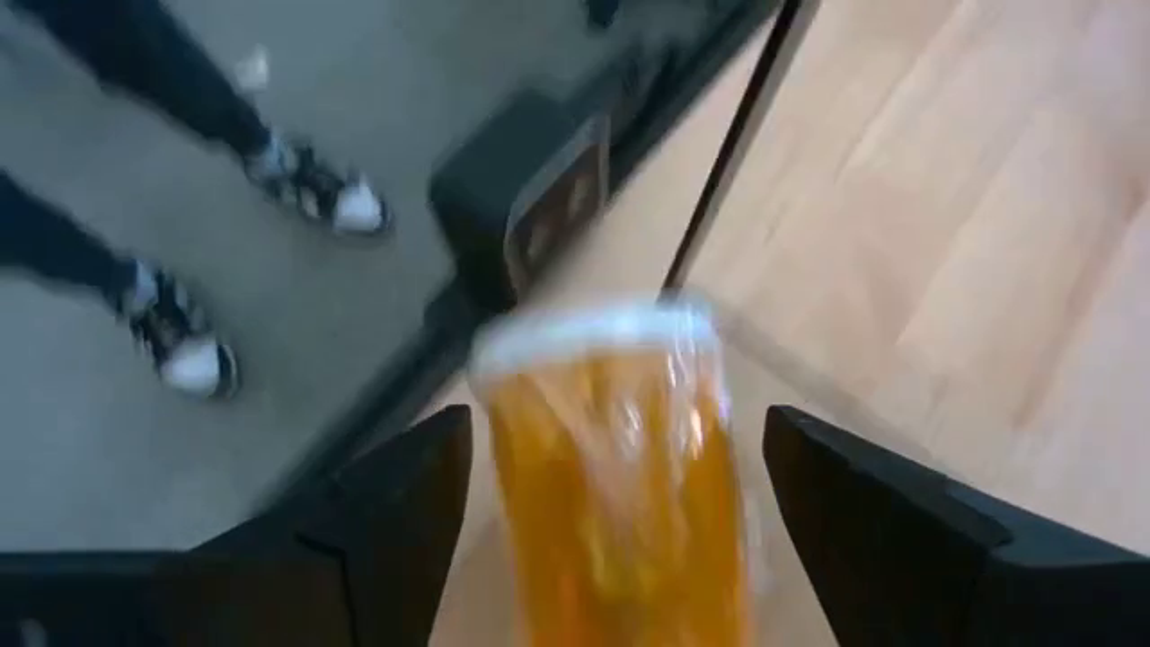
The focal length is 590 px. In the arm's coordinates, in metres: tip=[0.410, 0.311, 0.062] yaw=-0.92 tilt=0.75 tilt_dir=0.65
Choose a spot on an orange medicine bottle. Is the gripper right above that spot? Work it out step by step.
Orange medicine bottle: at (619, 486)
Going straight down, the gripper lands at: (626, 427)
Offset right in the image ≈ -0.003 m
Offset up in the image ≈ -0.013 m
Image right, in the arm's axes = (cos(yaw), sin(yaw)) = (cos(-0.92), sin(-0.92)) = (0.606, -0.796)
Image up, in the arm's axes = (-sin(yaw), cos(yaw)) = (0.796, 0.606)
Move = offset right × image right + offset up × image up = -0.003 × (0.606, -0.796) + (-0.013) × (0.796, 0.606) = (-0.012, -0.005) m
New position = tip + move = (0.410, 0.311) + (-0.012, -0.005) = (0.398, 0.306) m
Length of the move = √((-0.012)² + (-0.005)²) = 0.013 m
Lined up (within 0.02 m)? 0.013 < 0.02, so yes
